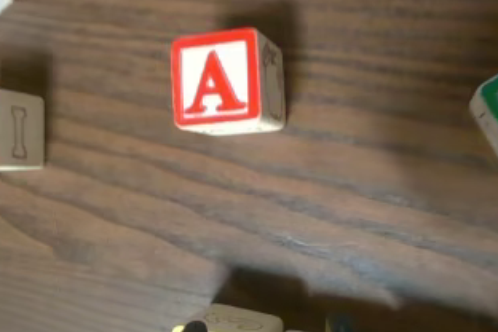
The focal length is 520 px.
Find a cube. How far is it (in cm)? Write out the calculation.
Location: (227, 63)
Edge pixels: (173, 84), (283, 79)
Apparent span = √((283 − 173)² + (84 − 79)²) = 110 px
Actual span ≈ 3.7 cm
Depth = focal length × actual span / apparent span = 520 × 3.7 / 110 = 17.5 cm
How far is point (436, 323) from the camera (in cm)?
16.9
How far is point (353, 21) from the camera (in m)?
0.179
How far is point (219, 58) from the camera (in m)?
0.162
